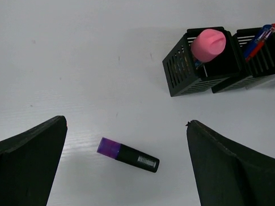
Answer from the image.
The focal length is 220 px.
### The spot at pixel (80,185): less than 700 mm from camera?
yes

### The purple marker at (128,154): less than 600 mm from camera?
yes

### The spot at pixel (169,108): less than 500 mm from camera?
yes

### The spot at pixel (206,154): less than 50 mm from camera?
no

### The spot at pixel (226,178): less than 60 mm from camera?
no

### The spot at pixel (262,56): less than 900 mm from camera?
yes

